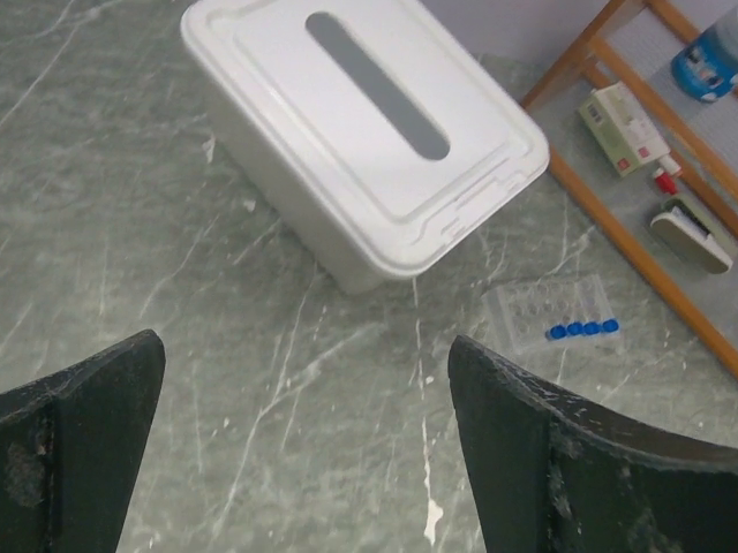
Is the camera more than 0.2 m away from the surface at column 392, row 45? Write 1 for yes and 0 for no.
1

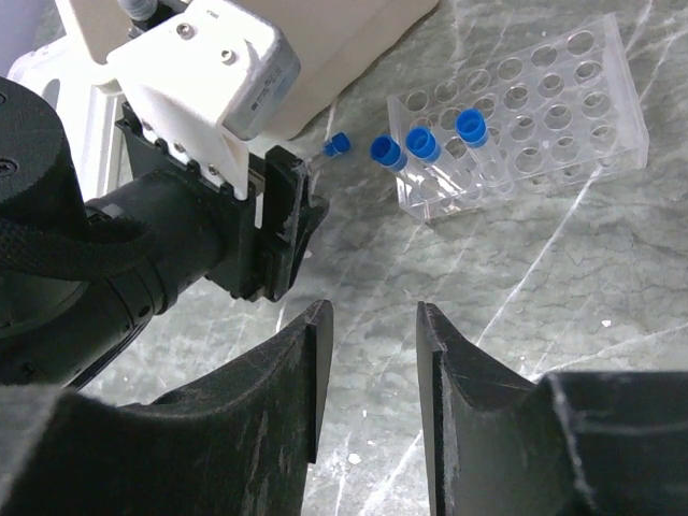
Is the camera more than 0.13 m away from the surface at column 663, row 258? Write 1 for yes and 0 for no.
1

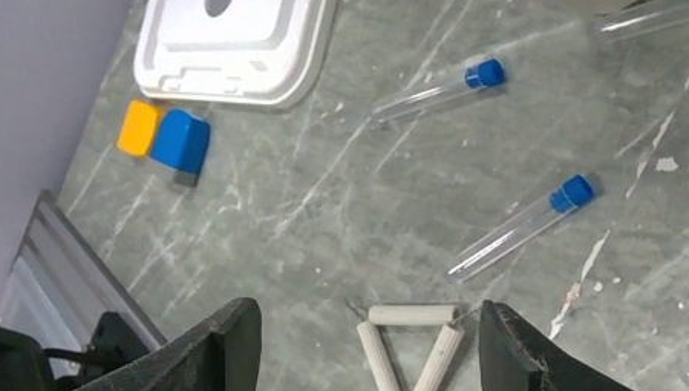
Is the camera more than 1 m away from the surface at column 235, row 108? Write 1 for yes and 0 for no.
0

